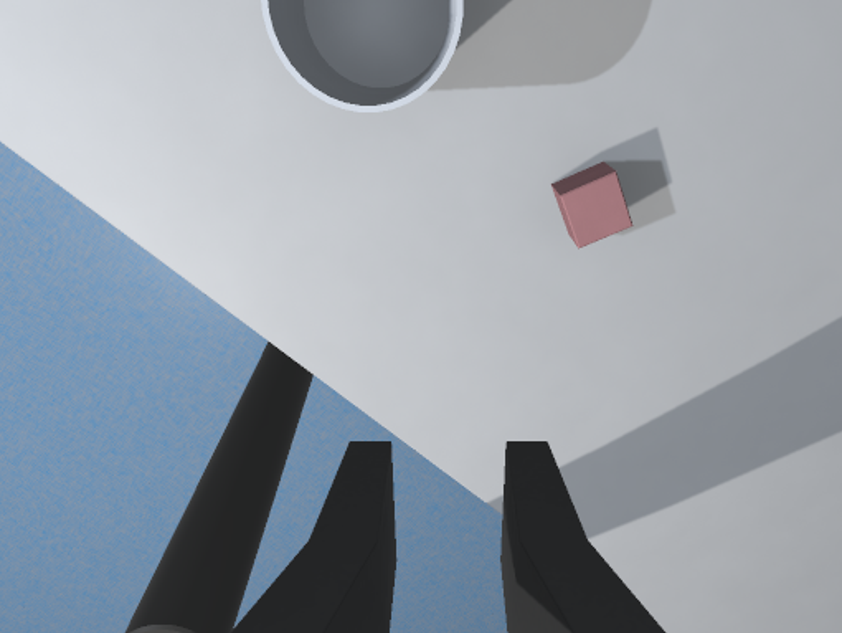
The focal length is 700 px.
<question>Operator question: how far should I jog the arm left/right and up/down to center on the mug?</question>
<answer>Left 50 mm and up 52 mm</answer>
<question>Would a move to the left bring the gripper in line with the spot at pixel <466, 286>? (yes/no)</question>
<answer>No</answer>
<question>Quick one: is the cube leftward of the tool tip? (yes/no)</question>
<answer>No</answer>
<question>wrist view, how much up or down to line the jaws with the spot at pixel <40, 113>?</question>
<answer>Up 16 mm</answer>
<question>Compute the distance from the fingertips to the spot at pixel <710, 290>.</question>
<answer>Approximately 441 mm</answer>
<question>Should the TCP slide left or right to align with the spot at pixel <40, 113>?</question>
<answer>Left</answer>
